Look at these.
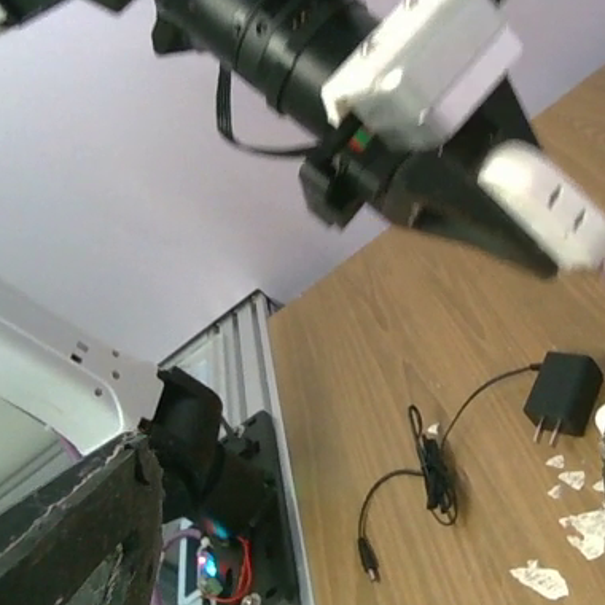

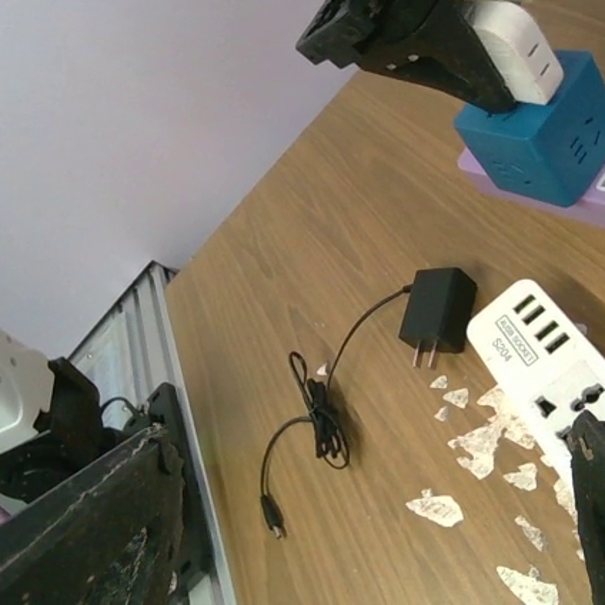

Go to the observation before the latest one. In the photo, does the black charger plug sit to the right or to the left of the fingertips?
right

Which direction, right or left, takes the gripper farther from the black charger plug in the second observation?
left

